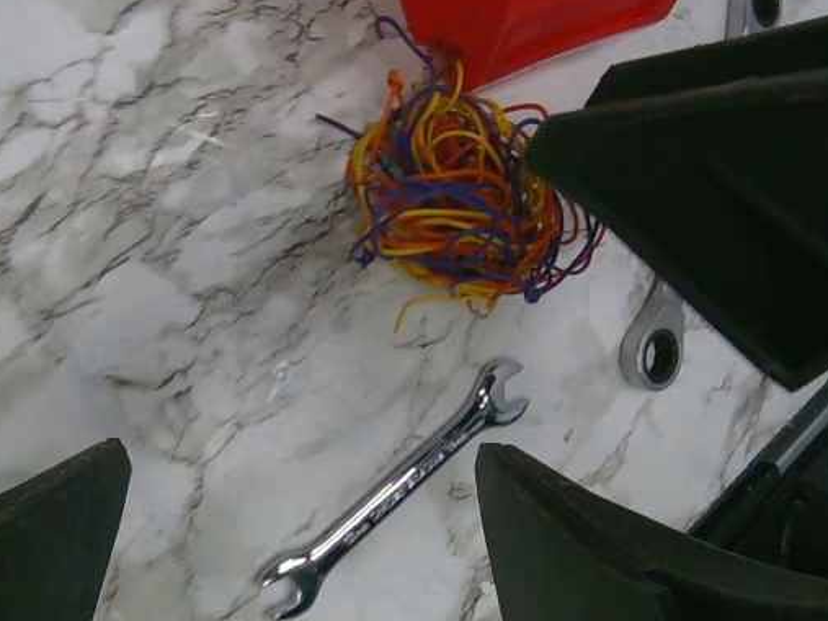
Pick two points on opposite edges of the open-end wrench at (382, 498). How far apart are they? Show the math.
Real size ≈ 12.4 cm
Edge pixels: (290, 583), (504, 388)
Size in the image = √((504 − 290)² + (583 − 388)²) = 290 px
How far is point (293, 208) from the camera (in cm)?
23.3
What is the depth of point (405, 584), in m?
0.28
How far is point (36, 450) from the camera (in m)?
0.20
